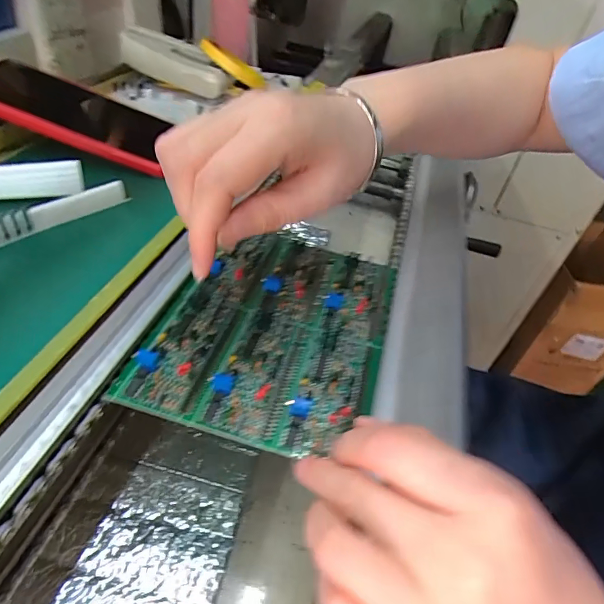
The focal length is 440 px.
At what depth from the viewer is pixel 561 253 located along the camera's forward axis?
0.911 meters

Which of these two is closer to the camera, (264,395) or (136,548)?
(264,395)

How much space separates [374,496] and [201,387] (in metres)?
0.110

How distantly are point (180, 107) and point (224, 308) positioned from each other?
0.282 meters

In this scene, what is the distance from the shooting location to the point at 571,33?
698 millimetres

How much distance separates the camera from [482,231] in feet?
2.906

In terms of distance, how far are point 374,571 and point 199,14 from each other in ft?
3.348

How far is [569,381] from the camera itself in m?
1.190

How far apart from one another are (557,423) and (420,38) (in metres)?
1.037

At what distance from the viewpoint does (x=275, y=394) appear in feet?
0.741

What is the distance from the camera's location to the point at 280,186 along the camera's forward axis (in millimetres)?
195

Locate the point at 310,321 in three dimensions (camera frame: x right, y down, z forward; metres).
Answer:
(0.005, 0.012, 0.268)

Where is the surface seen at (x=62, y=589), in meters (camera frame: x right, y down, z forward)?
(-0.127, 0.152, 0.231)

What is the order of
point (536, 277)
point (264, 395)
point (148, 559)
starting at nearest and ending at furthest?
point (264, 395) → point (148, 559) → point (536, 277)

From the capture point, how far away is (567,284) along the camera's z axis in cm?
98.3

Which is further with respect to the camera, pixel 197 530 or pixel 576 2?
pixel 576 2

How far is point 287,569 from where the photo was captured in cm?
26.1

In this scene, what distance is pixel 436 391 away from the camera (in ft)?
0.764

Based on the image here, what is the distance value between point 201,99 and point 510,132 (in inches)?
11.92

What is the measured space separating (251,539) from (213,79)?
413 mm

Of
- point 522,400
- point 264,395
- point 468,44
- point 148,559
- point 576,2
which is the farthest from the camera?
point 468,44

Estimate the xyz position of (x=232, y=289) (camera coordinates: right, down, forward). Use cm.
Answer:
(-4.4, -0.8, 27.8)

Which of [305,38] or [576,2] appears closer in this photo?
[576,2]
